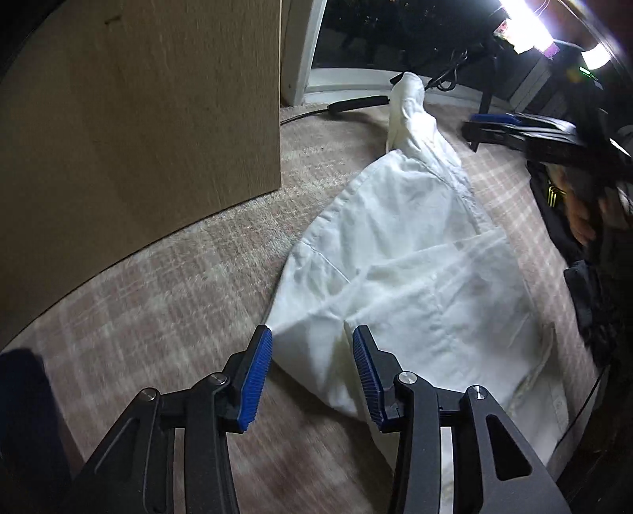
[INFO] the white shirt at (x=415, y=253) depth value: 165 millimetres
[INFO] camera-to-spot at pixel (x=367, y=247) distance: 163 millimetres
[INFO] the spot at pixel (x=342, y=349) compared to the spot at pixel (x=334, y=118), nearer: the spot at pixel (x=342, y=349)
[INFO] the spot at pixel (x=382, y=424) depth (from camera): 63 millimetres
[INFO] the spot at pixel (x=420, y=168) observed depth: 189 millimetres
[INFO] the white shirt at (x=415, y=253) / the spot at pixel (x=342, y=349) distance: 87 millimetres
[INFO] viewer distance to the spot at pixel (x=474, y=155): 286 millimetres
